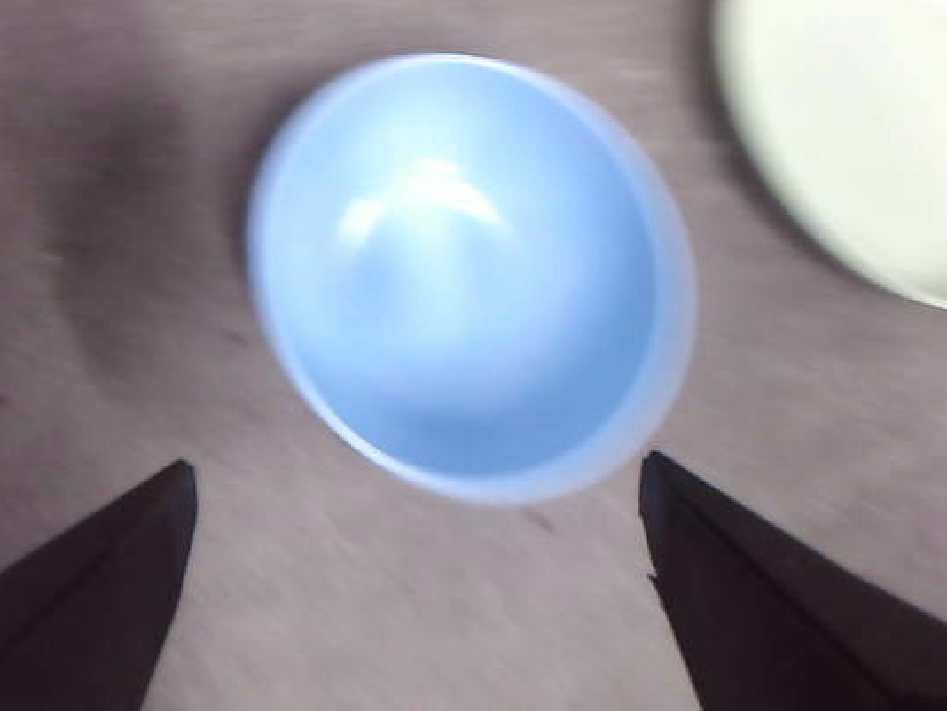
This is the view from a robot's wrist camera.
### What advance is still needed to bring the fingertips level with the bowl at (472, 275) (inches)? Leave out the unit.
6.6

### how far ahead of the gripper tips is the plate at (859, 89) along its axis
Measure in inches. Leave out the unit.
10.7

### Which way and how far, horizontally and vertically, to line the fingers up with the plate at (859, 89) (inches)? Leave out the unit. Count left and up as positive.
[-7.8, 1.0]

### Please say if the bowl at (472, 275) is on the left or right of the tool.
right

